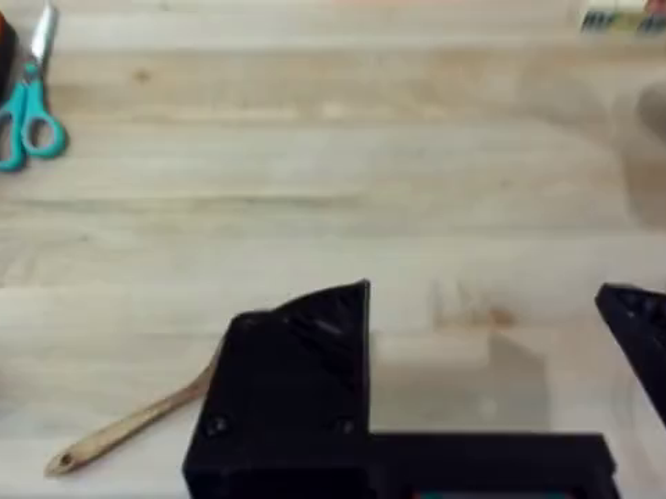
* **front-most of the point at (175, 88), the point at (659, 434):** The point at (659, 434)
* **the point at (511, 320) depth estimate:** 17.8 inches
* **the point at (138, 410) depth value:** 18.3 inches
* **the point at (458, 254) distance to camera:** 18.8 inches
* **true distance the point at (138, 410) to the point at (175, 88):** 13.3 inches
